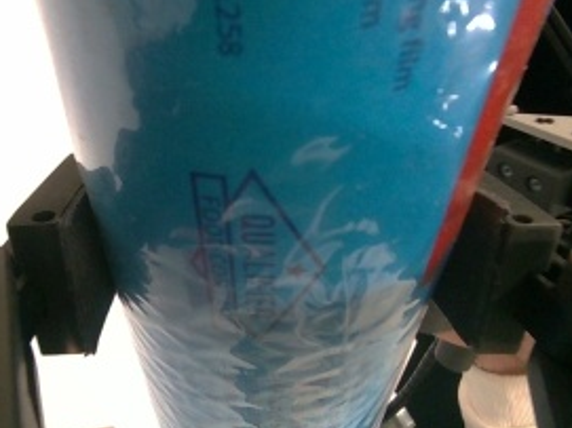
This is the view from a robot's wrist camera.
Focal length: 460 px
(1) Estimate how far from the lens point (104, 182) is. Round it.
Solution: Approximately 0.07 meters.
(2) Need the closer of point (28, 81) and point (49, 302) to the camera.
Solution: Point (49, 302).
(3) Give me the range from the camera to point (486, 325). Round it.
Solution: Approximately 0.09 meters.
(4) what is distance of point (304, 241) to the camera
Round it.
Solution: Approximately 0.06 meters.
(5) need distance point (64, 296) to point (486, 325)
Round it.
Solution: Approximately 0.08 meters.
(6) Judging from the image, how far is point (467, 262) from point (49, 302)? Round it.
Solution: Approximately 0.08 meters.
